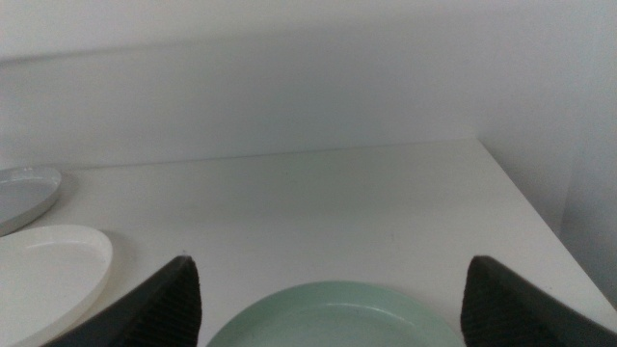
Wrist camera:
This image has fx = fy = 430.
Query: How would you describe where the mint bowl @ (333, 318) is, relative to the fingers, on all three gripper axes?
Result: right: 1.4 centimeters; down: 15.3 centimeters; forward: 18.5 centimeters
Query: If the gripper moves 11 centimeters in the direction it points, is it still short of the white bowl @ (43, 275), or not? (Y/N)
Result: Y
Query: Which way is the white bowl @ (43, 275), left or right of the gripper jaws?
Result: left
